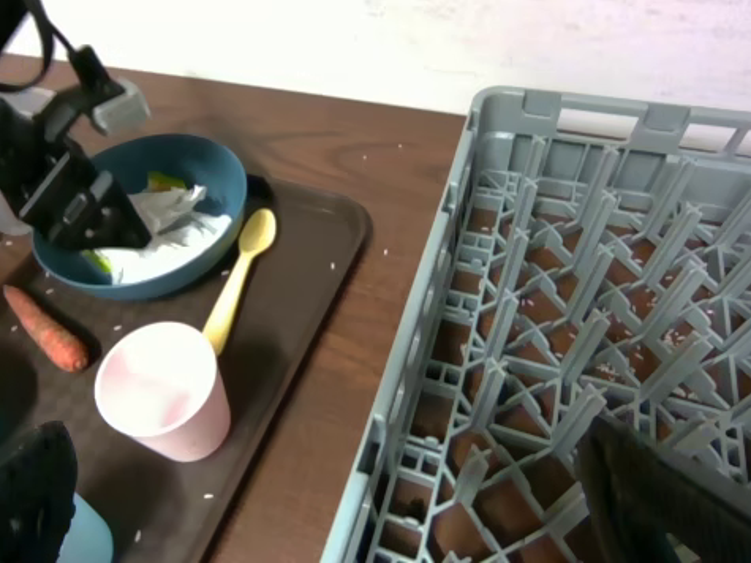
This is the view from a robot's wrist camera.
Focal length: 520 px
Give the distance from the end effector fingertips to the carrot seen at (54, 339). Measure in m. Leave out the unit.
0.385
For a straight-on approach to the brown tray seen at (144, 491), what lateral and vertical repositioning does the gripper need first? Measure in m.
left by 0.122 / down by 0.214
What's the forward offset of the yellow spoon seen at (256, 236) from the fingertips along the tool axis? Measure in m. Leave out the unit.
0.383
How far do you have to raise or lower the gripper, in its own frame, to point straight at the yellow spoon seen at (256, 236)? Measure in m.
down by 0.096
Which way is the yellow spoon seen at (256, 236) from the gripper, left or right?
left
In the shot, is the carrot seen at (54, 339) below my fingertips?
no
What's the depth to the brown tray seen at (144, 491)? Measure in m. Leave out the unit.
0.357
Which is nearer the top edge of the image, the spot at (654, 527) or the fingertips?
the fingertips
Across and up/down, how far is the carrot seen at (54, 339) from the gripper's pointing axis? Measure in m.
left by 0.215 / down by 0.148
